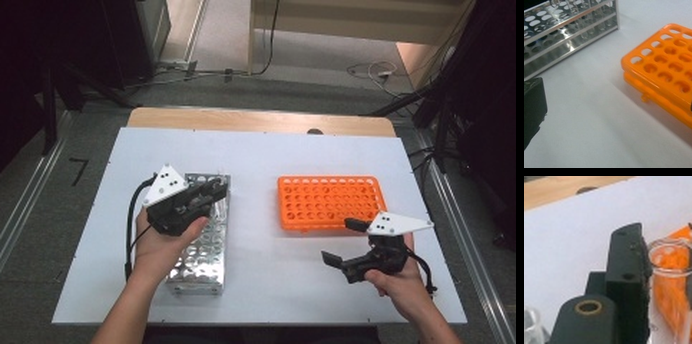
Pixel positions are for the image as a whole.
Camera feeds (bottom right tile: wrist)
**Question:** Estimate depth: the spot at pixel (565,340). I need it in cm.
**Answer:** That's 6.6 centimetres.

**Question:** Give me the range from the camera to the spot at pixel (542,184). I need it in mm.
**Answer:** It's about 550 millimetres away.

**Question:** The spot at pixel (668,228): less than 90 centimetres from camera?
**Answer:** yes

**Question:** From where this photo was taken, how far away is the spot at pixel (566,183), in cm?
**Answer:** Its depth is about 56.3 centimetres.

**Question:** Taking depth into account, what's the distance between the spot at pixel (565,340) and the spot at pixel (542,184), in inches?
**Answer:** It comes to 20.1 inches.

